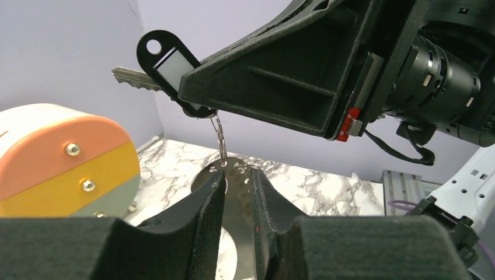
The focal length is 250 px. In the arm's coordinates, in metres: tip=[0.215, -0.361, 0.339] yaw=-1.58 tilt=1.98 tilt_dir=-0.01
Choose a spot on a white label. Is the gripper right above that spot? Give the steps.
White label: at (178, 70)
Where the gripper would land: (237, 174)
Offset right in the picture ≈ -0.028 m
Offset up in the picture ≈ 0.008 m
Picture right, in the arm's axes = (cos(yaw), sin(yaw)) = (cos(-1.58), sin(-1.58)) = (-0.009, -1.000)
Picture up, in the arm's axes = (-sin(yaw), cos(yaw)) = (1.000, -0.009)
Move = offset right * picture right + offset up * picture up = -0.028 * (-0.009, -1.000) + 0.008 * (1.000, -0.009) = (0.008, 0.028) m
New position = tip + move = (0.215, -0.361) + (0.008, 0.028) = (0.223, -0.333) m
Distance to move = sqrt(0.008^2 + 0.028^2) = 0.029 m
Lined up (within 0.02 m)? 0.029 >= 0.02, so no
